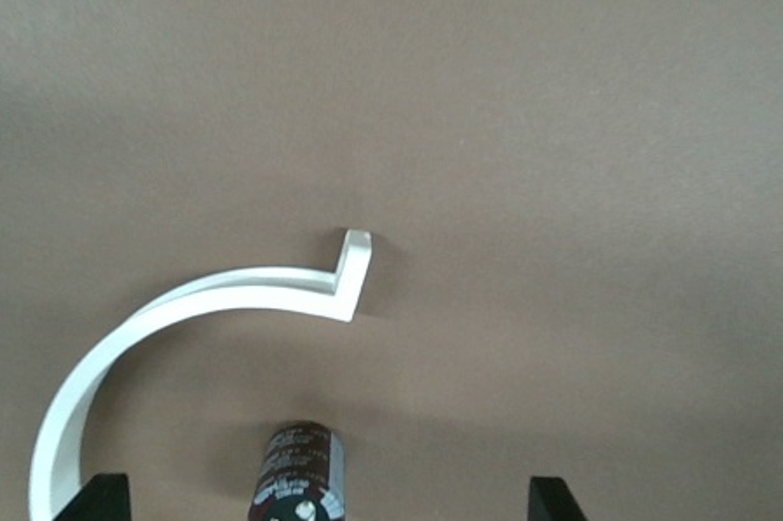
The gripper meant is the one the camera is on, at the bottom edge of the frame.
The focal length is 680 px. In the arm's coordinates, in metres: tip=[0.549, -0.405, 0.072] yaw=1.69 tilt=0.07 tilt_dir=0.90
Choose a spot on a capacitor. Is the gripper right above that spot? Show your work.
Capacitor: at (299, 493)
Spot straight below the gripper: (332, 402)
Offset right in the image ≈ -0.009 m
Offset up in the image ≈ -0.012 m
Image right, in the arm's axes = (cos(yaw), sin(yaw)) = (cos(1.69), sin(1.69)) = (-0.119, 0.993)
Image up, in the arm's axes = (-sin(yaw), cos(yaw)) = (-0.993, -0.119)
Move = offset right × image right + offset up × image up = -0.009 × (-0.119, 0.993) + (-0.012) × (-0.993, -0.119) = (0.013, -0.008) m
Goal = tip + move = (0.549, -0.405) + (0.013, -0.008) = (0.562, -0.413) m
Length of the move = √(0.013² + (-0.008)²) = 0.015 m
Lined up (within 0.02 m)? 0.015 < 0.02, so yes
